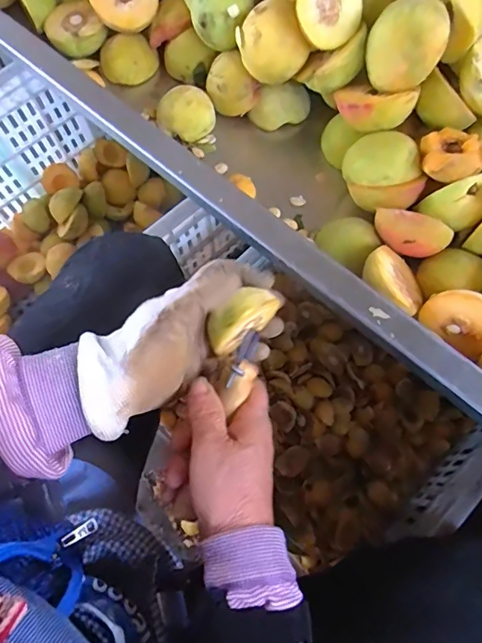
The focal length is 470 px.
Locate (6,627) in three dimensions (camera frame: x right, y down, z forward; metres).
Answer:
(-0.089, 0.116, 0.176)

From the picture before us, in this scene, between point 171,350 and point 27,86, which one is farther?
point 27,86

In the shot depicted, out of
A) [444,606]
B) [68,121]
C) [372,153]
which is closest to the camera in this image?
[444,606]

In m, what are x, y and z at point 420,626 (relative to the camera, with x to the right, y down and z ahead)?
(0.106, 0.180, 0.275)

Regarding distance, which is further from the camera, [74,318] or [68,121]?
[68,121]

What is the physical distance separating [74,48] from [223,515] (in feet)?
1.509

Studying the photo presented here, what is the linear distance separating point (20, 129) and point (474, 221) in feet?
2.251

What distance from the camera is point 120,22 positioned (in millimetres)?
450

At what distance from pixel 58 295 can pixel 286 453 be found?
33.2cm

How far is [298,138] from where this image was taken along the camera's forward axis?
0.471m

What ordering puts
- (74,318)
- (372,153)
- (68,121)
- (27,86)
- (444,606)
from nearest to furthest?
(444,606), (74,318), (372,153), (27,86), (68,121)

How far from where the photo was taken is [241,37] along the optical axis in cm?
39.0

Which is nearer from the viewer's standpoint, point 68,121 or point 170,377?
point 170,377

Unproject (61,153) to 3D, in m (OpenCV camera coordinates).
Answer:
(-0.318, -0.299, 0.825)

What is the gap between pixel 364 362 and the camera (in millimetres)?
604

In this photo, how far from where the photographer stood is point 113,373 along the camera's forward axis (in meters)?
0.291

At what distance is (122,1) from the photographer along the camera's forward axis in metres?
0.446

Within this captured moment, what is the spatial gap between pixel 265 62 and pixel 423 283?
0.226 metres

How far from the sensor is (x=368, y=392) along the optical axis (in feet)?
1.921

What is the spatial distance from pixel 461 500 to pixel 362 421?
0.475 feet

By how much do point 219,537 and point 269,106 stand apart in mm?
371

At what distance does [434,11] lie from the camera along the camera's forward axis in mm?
338

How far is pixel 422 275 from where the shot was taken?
382 mm
